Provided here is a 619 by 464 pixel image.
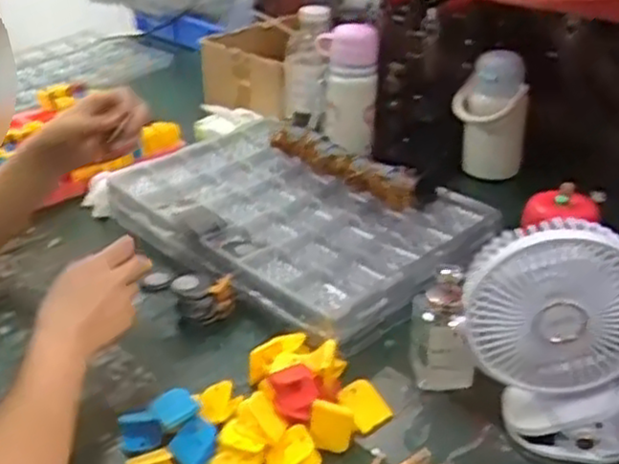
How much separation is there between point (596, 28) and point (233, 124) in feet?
1.815

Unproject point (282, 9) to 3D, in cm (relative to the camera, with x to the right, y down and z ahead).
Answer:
(-5.1, -42.5, 141.5)

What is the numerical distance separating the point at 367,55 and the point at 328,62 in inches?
2.51

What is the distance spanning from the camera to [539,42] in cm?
109.6

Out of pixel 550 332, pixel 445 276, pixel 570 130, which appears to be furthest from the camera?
pixel 570 130

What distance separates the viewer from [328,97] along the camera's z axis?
1090 mm

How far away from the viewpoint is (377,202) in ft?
3.079

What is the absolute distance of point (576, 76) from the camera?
1060mm

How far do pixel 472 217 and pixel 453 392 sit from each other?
259 mm

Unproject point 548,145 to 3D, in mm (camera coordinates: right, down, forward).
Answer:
(366, -132, 1141)

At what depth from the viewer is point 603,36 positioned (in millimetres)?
986

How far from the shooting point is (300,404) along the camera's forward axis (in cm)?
65.1

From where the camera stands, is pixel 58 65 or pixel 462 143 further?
pixel 58 65

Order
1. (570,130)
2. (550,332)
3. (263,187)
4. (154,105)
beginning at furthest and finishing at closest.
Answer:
(154,105) > (570,130) > (263,187) > (550,332)

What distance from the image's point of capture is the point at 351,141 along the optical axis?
3.652 ft

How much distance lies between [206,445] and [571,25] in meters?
0.746

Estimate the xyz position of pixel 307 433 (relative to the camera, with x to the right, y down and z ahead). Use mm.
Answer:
(-2, 170, 630)

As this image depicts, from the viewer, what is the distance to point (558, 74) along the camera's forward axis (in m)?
1.090

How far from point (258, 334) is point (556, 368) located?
1.092ft

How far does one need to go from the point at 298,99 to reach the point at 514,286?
64.0cm

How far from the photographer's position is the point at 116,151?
76.5 centimetres

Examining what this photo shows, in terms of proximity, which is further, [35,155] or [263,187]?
[263,187]

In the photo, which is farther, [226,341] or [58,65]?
[58,65]
